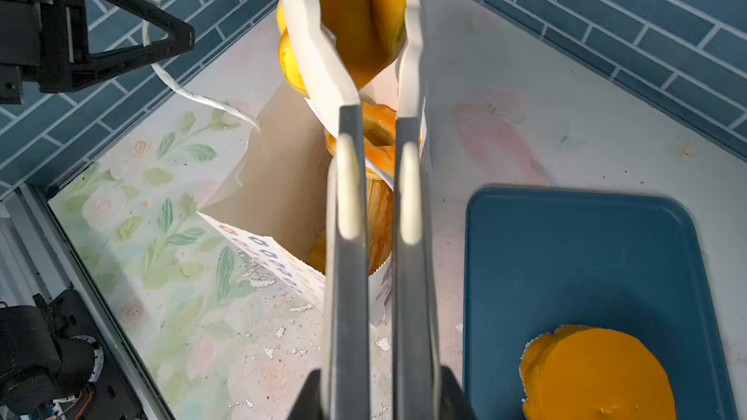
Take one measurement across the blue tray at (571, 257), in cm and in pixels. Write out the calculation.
True size ≈ 27.9 cm
Edges: (464, 340), (720, 340)
Size in pixels = 720 − 464 = 256 px
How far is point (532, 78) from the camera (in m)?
0.603
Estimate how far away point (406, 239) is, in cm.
9.1
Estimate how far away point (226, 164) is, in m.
0.598
